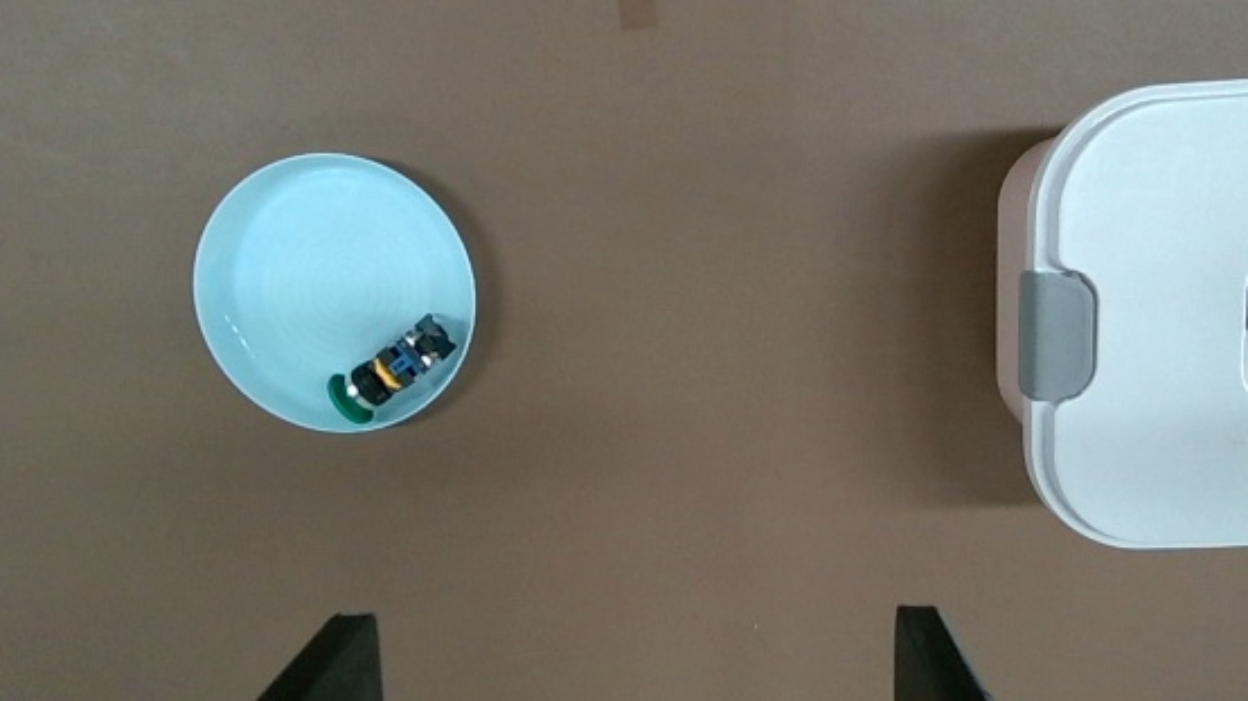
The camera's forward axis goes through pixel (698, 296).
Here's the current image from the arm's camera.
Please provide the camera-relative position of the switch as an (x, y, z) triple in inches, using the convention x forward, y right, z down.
(21.8, -7.6, 1.9)

